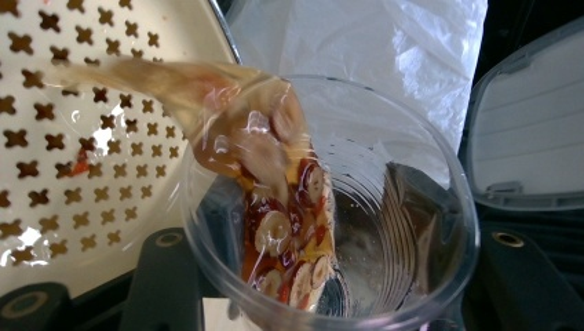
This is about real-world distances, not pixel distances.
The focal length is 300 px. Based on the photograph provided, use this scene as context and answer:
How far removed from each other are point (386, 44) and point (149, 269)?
0.570ft

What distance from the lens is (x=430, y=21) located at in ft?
0.56

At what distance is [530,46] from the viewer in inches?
12.71

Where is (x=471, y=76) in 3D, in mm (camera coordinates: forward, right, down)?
(178, 108, -53)

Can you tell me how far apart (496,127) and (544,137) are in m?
0.05

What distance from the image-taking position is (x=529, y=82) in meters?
0.31

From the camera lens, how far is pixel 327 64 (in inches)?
8.01

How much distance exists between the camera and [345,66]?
0.653ft

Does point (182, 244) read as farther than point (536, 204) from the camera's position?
No

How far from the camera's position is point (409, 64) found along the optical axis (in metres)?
0.18

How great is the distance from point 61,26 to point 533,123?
374 millimetres

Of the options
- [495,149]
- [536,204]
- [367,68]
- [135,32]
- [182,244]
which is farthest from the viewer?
[495,149]

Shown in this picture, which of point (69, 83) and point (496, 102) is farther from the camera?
point (496, 102)

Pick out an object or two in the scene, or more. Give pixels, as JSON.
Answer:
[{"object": "clear plastic cup", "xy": [345, 207]}]

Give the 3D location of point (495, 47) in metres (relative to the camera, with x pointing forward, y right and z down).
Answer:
(1.193, 0.818, -0.472)

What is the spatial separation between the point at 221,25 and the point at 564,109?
31.8cm

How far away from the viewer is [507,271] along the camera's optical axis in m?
0.06

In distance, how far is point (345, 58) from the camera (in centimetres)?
19.7
